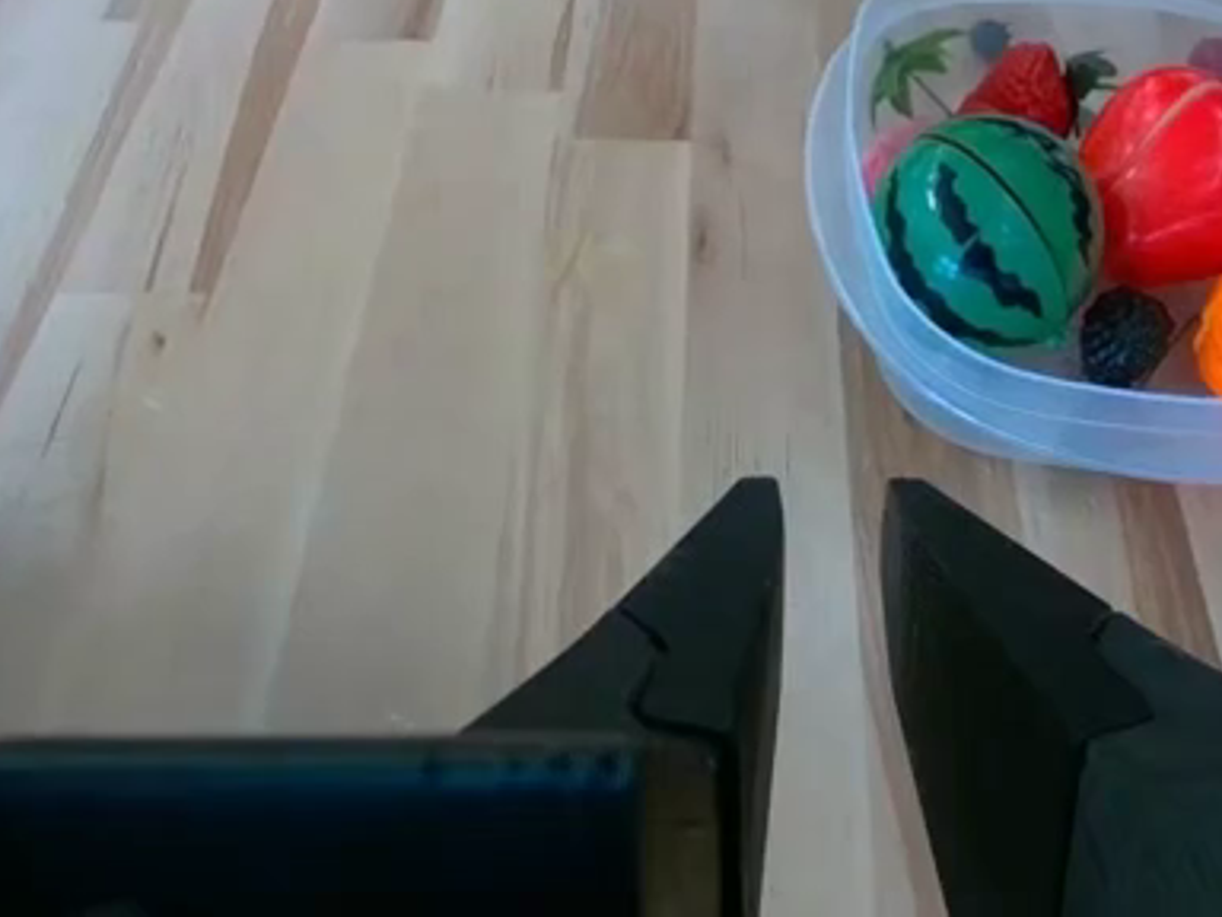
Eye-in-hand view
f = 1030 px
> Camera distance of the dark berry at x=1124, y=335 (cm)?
26.6 cm
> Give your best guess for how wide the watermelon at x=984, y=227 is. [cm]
5.2 cm
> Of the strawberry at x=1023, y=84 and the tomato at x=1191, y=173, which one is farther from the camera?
The strawberry
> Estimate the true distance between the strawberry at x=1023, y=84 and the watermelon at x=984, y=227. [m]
0.077 m
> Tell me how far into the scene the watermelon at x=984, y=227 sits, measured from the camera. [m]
0.238 m
